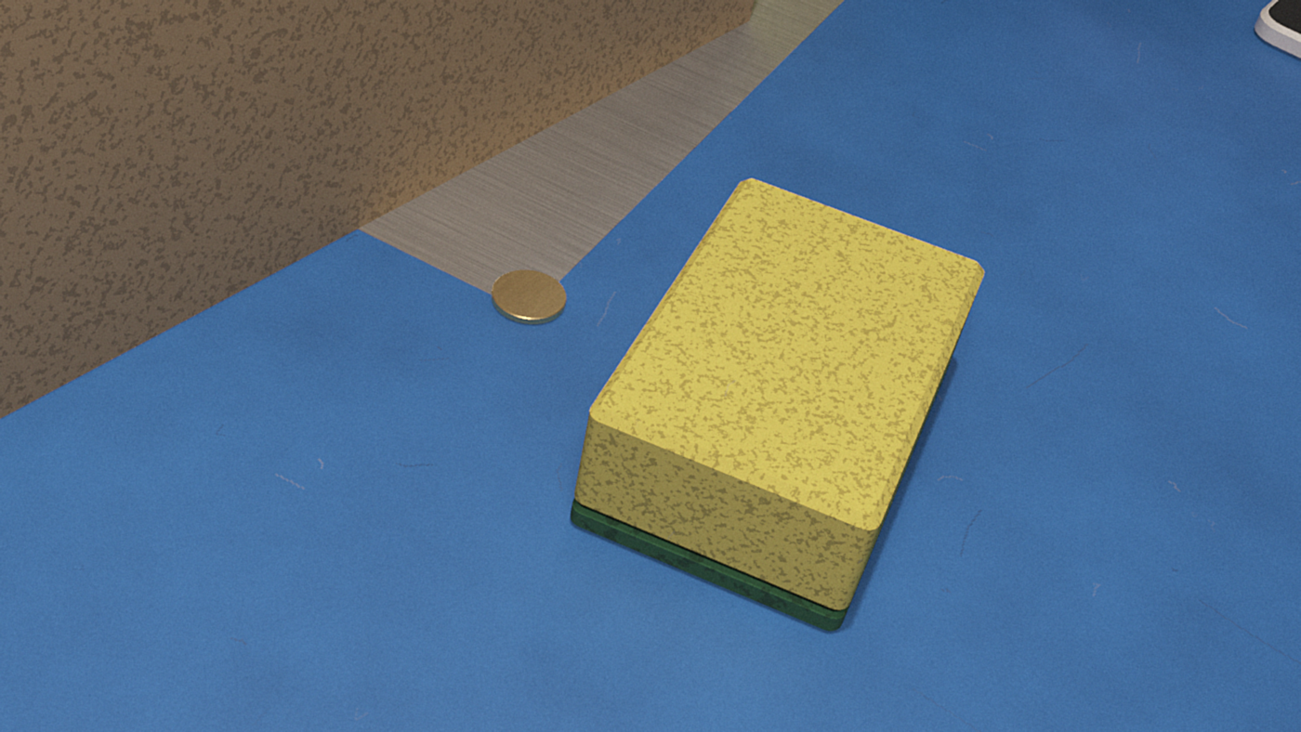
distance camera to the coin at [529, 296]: 394 mm
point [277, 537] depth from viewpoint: 331 mm
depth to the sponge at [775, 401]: 333 mm
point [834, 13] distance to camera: 522 mm
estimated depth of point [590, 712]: 312 mm
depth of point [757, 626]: 334 mm
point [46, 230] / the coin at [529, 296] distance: 115 mm
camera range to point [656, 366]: 335 mm
